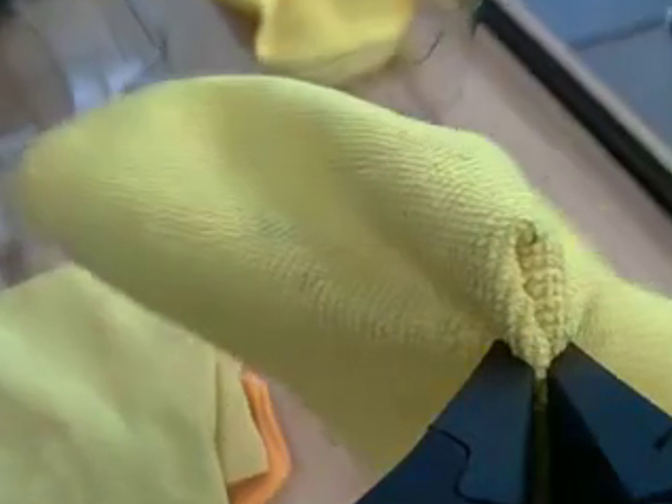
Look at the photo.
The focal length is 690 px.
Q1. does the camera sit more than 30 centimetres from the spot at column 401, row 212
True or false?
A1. false

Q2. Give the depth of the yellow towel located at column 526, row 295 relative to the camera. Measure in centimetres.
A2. around 10.0 centimetres

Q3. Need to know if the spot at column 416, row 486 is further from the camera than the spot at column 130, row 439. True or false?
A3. false

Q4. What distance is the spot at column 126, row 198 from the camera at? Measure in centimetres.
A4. around 15.0 centimetres

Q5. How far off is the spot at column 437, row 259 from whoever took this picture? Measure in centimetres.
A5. around 11.1 centimetres

